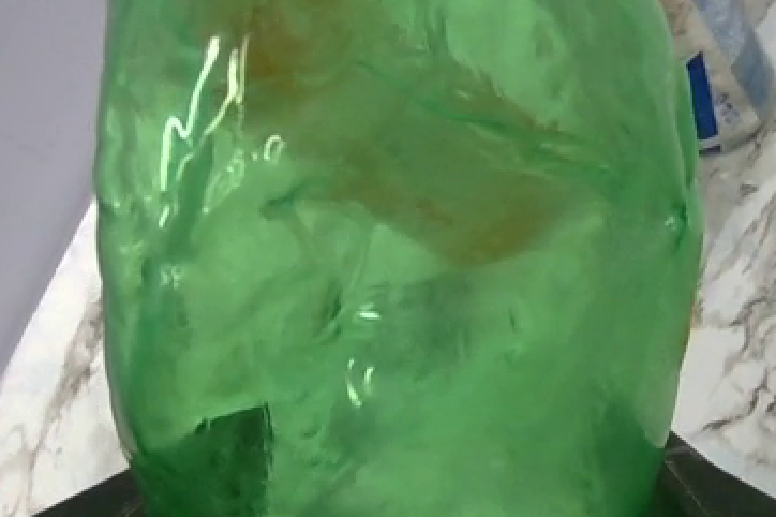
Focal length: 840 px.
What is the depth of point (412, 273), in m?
0.075
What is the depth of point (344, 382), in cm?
7.6
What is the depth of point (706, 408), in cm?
30.9
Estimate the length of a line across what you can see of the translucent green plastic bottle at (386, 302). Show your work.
True size ~ 5.8 cm
Edges: (106, 302), (689, 302)
Size in the image = 689 - 106 = 583 px
